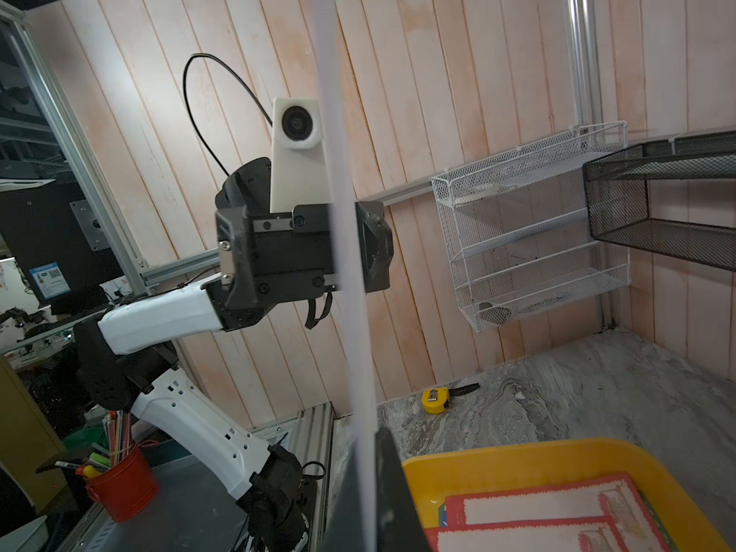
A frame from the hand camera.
Query: The surface at (371,252) or the surface at (637,482): which one is farther away from the camera?
Result: the surface at (637,482)
Query: distance from camera to the surface at (289,69)?
Result: ~63.1 centimeters
Query: The surface at (508,255) — depth?
Result: ~66.4 centimeters
